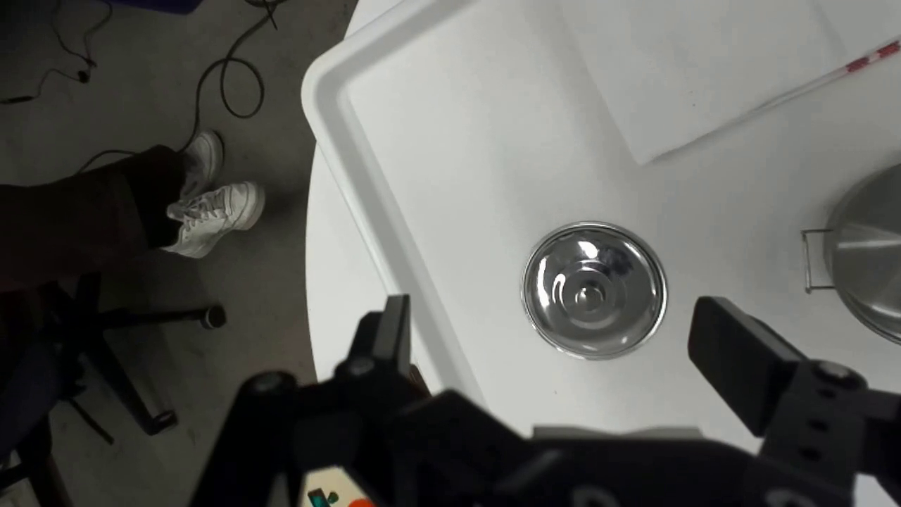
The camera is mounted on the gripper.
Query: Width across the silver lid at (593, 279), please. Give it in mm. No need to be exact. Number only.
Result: 94
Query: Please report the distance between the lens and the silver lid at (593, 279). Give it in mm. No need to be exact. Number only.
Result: 347
